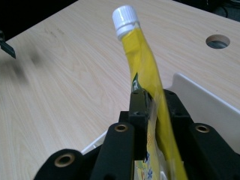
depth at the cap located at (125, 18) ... 95 millimetres.
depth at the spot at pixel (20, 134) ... 348 millimetres.
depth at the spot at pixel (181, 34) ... 379 millimetres.
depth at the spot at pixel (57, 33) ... 550 millimetres.
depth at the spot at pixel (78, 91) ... 370 millimetres.
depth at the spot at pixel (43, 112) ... 364 millimetres.
